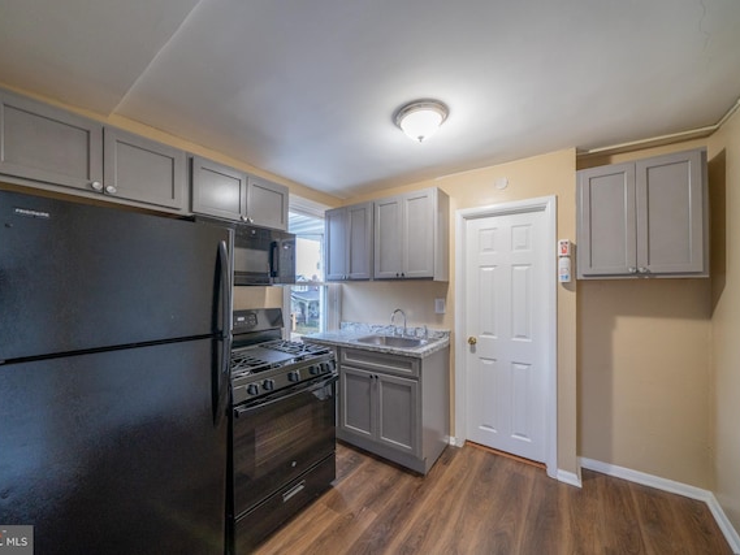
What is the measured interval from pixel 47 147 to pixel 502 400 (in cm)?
338

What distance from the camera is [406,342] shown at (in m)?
2.91

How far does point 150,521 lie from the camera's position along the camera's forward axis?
3.81 feet

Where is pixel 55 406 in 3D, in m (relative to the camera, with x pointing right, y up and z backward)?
(-1.06, -0.43, -0.95)

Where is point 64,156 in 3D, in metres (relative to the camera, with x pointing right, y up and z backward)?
(-1.48, 0.58, -1.38)

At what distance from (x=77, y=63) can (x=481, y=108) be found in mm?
2026

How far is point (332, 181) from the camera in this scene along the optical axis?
2.94 meters

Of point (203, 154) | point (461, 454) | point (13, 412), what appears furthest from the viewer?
point (461, 454)

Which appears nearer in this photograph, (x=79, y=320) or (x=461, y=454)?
(x=79, y=320)

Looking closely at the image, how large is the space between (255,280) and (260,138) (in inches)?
39.5

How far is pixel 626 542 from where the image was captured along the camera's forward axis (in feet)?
5.61

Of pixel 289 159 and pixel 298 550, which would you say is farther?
pixel 289 159

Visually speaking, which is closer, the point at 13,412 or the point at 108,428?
the point at 13,412

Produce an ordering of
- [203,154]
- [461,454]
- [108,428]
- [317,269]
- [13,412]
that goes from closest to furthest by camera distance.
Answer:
[13,412] < [108,428] < [203,154] < [461,454] < [317,269]

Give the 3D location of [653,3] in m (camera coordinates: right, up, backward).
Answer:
(1.04, 1.01, -1.13)

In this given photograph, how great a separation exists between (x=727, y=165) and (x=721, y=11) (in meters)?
1.12

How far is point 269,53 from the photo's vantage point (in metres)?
1.32

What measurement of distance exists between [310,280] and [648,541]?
3.09 metres

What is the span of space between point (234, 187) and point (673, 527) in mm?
3502

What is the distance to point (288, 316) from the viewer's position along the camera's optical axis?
109 inches

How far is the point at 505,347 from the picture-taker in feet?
8.54

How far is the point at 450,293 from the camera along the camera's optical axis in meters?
2.81

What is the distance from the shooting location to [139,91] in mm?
1540
